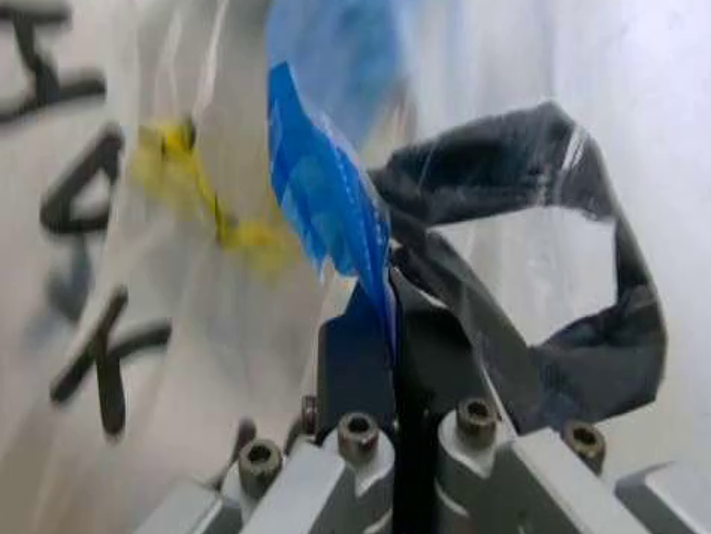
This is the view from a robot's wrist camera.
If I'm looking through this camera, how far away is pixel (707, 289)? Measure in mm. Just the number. 261
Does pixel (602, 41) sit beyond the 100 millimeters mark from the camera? yes
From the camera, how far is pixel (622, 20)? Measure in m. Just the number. 0.253
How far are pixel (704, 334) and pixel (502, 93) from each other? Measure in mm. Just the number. 146
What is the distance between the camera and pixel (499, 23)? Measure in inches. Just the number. 9.7
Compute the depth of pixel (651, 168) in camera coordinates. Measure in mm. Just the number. 260
